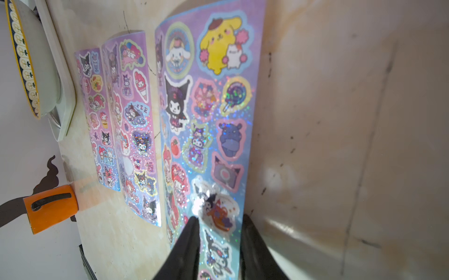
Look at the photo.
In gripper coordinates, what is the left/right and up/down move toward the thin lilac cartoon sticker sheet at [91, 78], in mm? Left 161 mm / up 59 mm.
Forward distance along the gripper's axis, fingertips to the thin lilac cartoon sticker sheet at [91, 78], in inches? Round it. 6 in.
